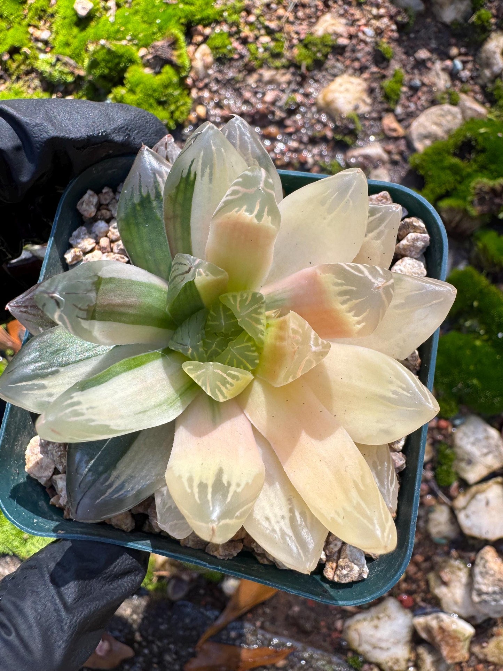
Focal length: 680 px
Prompt: Now determine: the translucent leaf at <321, 463> or the small stone at <446, 634>, which is farther from the camera? Answer in a sentence.
Response: Between the small stone at <446, 634> and the translucent leaf at <321, 463>, the one that lies farther from the camera is the small stone.

Prompt: How long is the translucent leaf at <321, 463> please? Answer in a sentence.
Response: The maximum extent of the translucent leaf at <321, 463> is roughly 4.7 centimetres.

Prompt: Across, is the green leaf at <120, 400> bigger than 3 centimetres? Return a boolean.
Response: false

Prompt: Tell me how wide the small stone at <446, 634> is. Answer in a sentence.
Response: A gripper closing on the small stone at <446, 634> needs an opening of about 1.6 centimetres.

